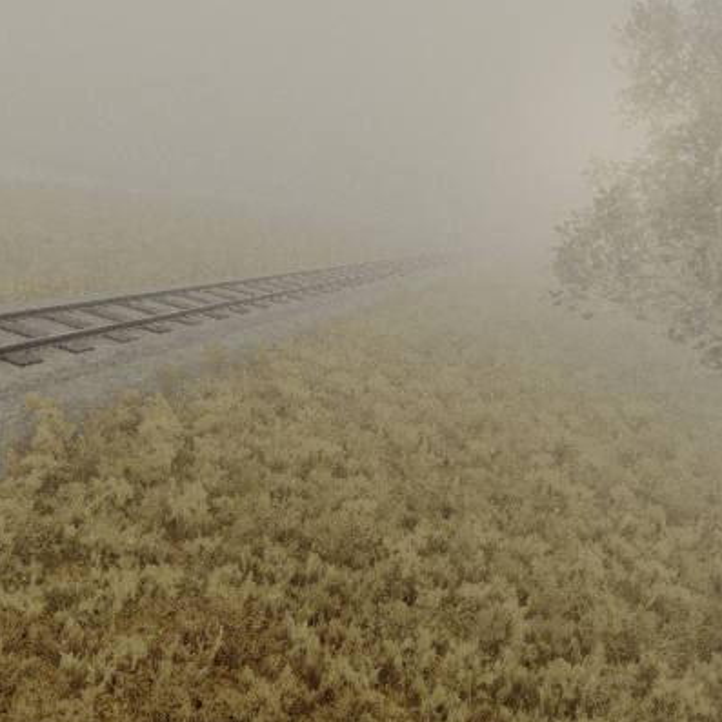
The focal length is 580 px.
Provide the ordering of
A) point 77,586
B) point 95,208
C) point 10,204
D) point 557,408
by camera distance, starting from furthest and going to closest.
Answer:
point 95,208
point 10,204
point 557,408
point 77,586

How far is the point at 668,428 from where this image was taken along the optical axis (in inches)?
537

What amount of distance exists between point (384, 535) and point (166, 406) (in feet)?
14.5

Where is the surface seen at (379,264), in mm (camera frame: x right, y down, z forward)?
(1069, -5207, 31019)

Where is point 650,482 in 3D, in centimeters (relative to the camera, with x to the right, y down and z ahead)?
(548, 229, 1071)

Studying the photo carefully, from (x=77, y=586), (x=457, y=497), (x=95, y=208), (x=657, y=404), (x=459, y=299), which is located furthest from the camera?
(x=95, y=208)

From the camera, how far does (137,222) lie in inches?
1169

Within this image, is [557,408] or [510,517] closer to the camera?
[510,517]

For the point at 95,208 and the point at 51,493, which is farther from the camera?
the point at 95,208

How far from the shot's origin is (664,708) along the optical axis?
570cm

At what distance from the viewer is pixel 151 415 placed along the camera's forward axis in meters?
9.45

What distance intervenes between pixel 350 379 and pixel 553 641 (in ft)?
24.0

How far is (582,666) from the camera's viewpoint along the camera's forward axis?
5.76 meters

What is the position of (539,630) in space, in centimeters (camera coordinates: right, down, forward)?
(203, 302, 656)

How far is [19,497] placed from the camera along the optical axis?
7322 millimetres

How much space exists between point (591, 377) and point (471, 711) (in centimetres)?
1272

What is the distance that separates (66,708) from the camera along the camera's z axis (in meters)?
4.92

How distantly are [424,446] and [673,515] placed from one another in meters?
4.42

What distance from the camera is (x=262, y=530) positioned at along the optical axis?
7.51 m

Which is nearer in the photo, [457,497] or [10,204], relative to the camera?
[457,497]

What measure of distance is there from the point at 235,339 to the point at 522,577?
8.97 m

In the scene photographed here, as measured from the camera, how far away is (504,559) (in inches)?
289
